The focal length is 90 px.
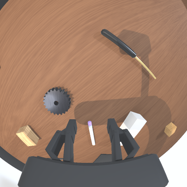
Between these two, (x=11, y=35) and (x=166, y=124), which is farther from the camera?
(x=166, y=124)

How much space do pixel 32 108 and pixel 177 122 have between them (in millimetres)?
581

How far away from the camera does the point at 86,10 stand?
0.361 feet

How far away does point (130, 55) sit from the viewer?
0.467 ft

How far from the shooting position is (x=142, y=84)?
6.99 inches

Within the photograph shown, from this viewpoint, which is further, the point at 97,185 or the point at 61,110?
the point at 61,110

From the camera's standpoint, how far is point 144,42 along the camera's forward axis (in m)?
0.143

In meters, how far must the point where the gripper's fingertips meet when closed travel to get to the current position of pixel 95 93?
0.058

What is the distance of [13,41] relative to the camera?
0.345 ft

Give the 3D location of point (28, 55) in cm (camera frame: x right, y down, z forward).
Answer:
(-12.3, -7.3, 12.4)

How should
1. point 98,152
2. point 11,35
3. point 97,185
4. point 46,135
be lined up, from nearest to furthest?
point 97,185 → point 11,35 → point 46,135 → point 98,152

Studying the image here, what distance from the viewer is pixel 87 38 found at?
0.432 ft

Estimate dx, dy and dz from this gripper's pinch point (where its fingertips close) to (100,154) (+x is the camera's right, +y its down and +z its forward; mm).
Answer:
(28, 153, 105)

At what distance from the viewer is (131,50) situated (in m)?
0.136

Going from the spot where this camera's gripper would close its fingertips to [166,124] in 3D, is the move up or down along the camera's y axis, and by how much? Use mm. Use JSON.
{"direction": "down", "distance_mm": 71}

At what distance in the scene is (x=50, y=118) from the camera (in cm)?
17.7

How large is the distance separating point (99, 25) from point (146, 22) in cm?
11.4

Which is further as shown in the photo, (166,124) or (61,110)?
(166,124)

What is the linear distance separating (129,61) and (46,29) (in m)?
0.168

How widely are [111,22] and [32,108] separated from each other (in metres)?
0.238

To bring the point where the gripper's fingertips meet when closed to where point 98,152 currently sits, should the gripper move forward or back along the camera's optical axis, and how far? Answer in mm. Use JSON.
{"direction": "forward", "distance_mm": 99}

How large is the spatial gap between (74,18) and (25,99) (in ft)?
0.627

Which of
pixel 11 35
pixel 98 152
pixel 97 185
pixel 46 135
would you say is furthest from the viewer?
pixel 98 152

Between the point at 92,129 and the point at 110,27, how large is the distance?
0.220 metres

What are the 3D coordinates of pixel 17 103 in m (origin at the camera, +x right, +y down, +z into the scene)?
(-0.180, 0.023, 0.152)

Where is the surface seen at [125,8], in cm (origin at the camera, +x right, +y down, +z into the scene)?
(6.6, -17.2, 11.3)

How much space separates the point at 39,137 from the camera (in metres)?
0.196
